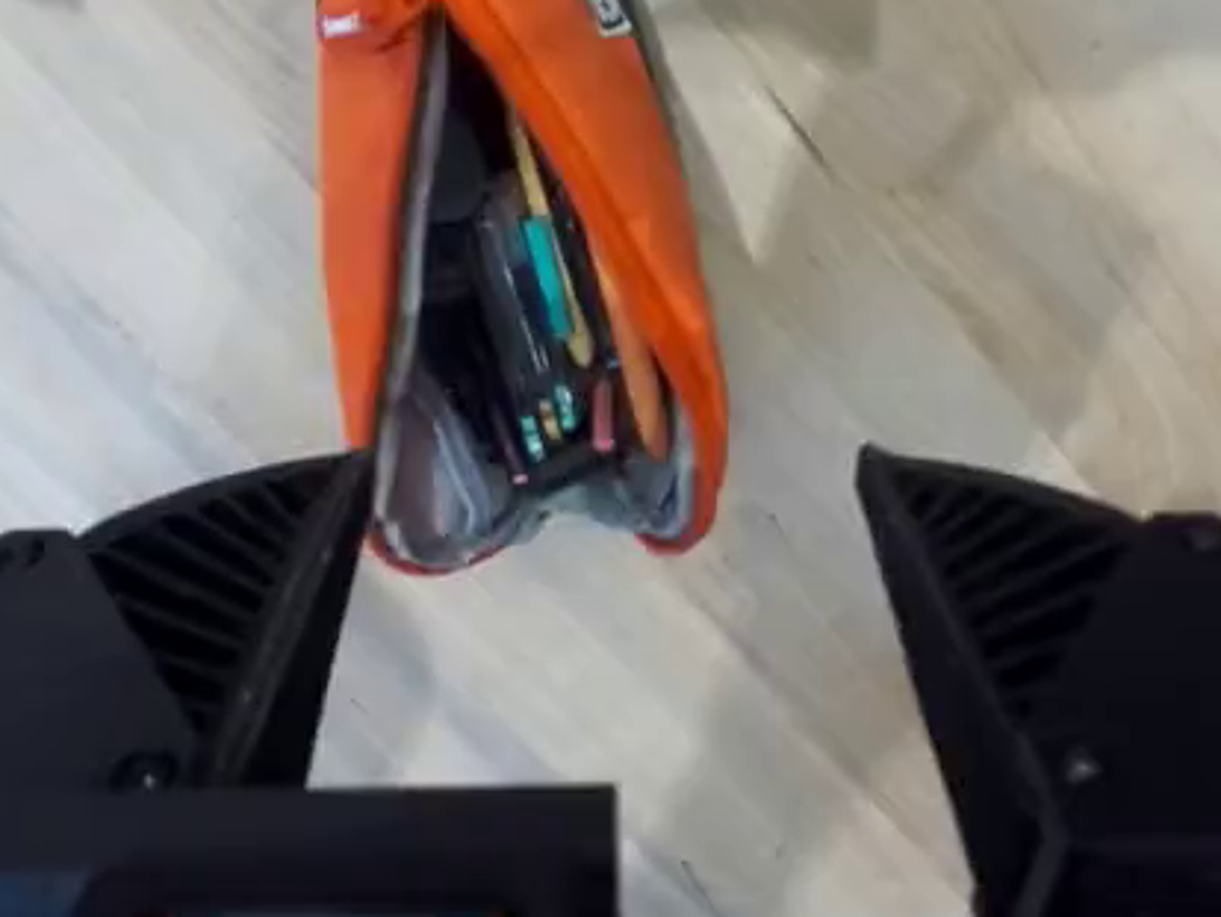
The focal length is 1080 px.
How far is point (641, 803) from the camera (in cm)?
43.4
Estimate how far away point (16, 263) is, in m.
0.39
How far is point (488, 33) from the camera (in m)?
0.25
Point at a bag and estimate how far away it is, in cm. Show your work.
Location: (523, 343)
Opposite edges: (324, 230), (685, 194)
Size in pixels = √((685 − 324)² + (230 − 194)²) = 363 px
True size ≈ 10.3 cm
Depth = focal length × true size / size in pixels = 1080 × 10.3 / 363 = 30.6 cm
